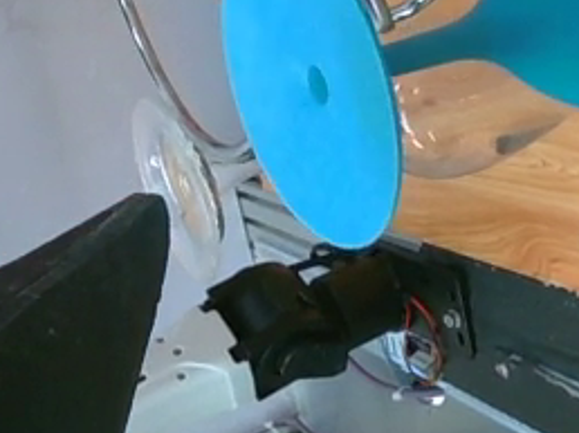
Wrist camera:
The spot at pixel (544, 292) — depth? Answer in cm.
about 54.2 centimetres
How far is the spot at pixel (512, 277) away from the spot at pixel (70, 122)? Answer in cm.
about 49.8 centimetres
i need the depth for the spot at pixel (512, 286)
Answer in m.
about 0.570 metres
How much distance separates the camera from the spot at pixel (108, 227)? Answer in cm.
about 13.2 centimetres
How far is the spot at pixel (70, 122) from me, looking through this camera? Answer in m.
about 0.886 metres
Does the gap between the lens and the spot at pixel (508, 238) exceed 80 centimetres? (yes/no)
no
